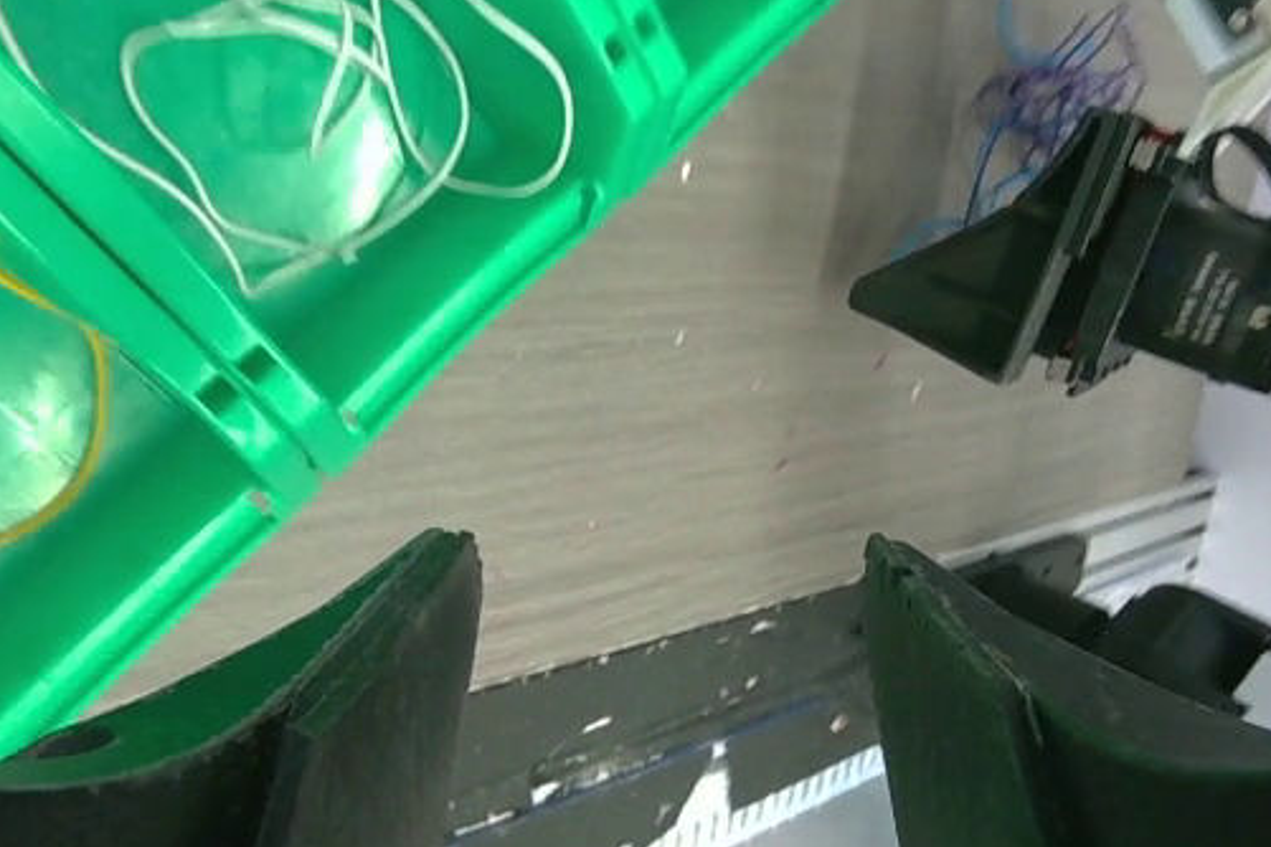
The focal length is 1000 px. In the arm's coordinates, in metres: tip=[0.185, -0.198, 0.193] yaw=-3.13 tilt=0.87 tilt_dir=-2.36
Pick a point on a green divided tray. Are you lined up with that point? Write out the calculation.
Green divided tray: at (3, 640)
Spot straight below the gripper: (295, 371)
Error right in the picture ≈ -0.074 m
Error up in the picture ≈ -0.055 m
Picture right, in the arm's axes = (cos(yaw), sin(yaw)) = (cos(-3.13), sin(-3.13)) = (-1.000, -0.012)
Picture up, in the arm's axes = (-sin(yaw), cos(yaw)) = (0.012, -1.000)
Move = error right × picture right + error up × picture up = -0.074 × (-1.000, -0.012) + (-0.055) × (0.012, -1.000) = (0.073, 0.056) m
Goal = tip + move = (0.185, -0.198) + (0.073, 0.056) = (0.258, -0.142) m
Distance to move = √(0.073² + 0.056²) = 0.092 m
Lined up (within 0.02 m)? 0.092 ≥ 0.02, so no
